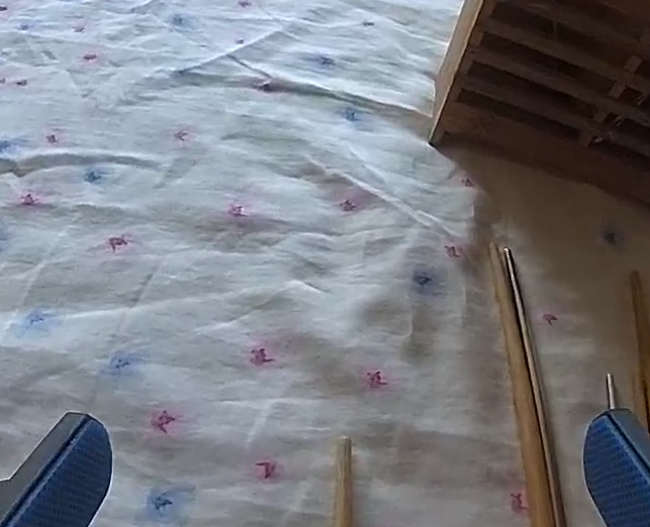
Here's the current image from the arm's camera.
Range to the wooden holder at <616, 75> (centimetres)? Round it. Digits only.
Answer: 24
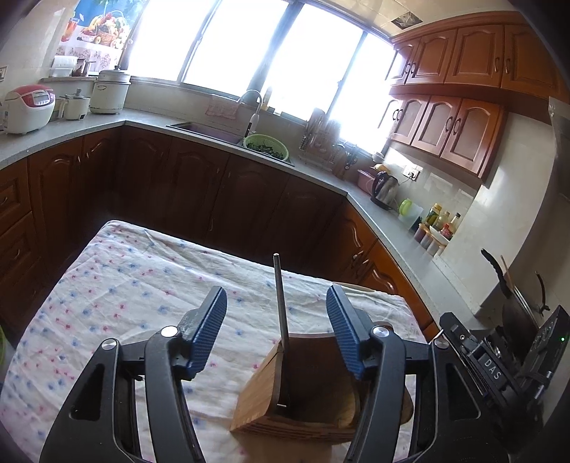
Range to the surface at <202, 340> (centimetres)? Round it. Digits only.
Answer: 8
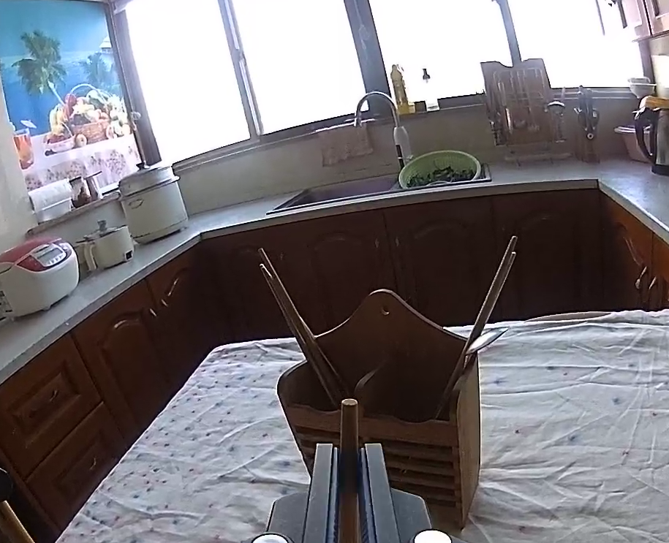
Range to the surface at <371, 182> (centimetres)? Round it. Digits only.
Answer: 192
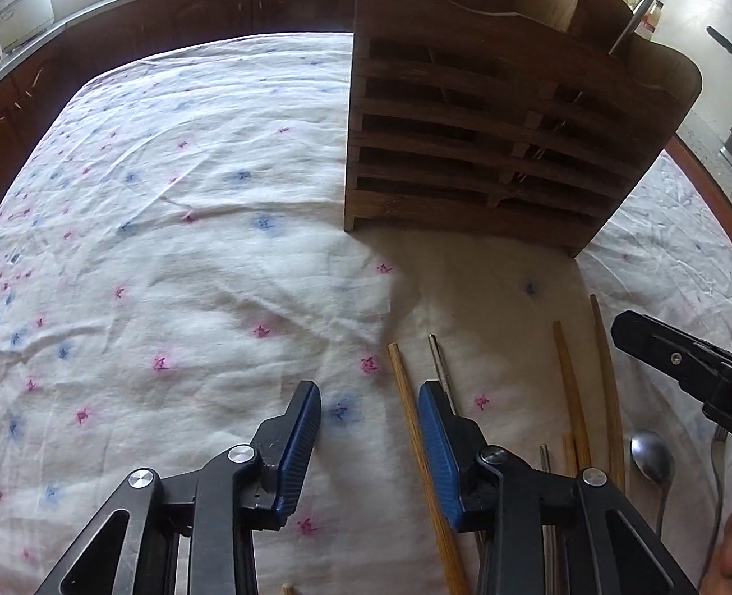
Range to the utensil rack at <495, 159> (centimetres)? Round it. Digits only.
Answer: 13
